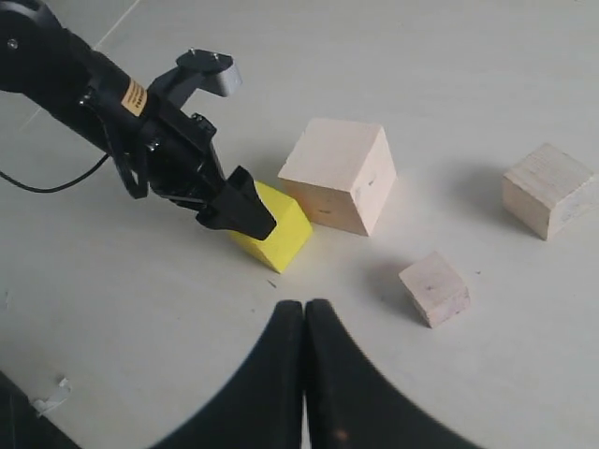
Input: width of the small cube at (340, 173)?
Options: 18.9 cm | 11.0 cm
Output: 11.0 cm
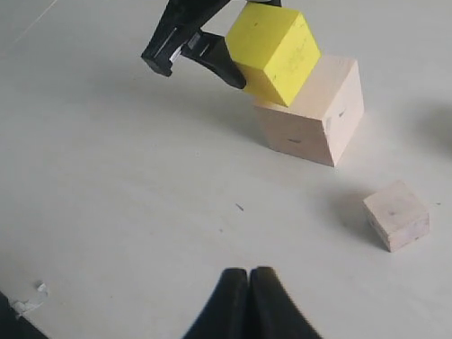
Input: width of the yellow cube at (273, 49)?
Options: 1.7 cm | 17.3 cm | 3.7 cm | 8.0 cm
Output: 8.0 cm
